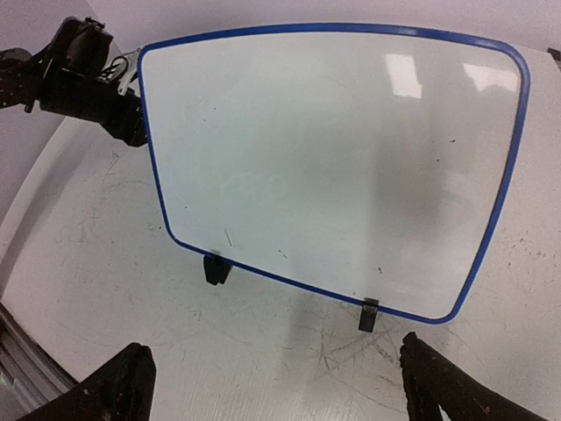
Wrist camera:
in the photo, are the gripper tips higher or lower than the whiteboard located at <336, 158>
lower

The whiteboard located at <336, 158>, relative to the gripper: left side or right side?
right

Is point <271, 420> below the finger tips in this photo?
yes

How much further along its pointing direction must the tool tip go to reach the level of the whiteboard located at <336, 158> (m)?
0.129 metres

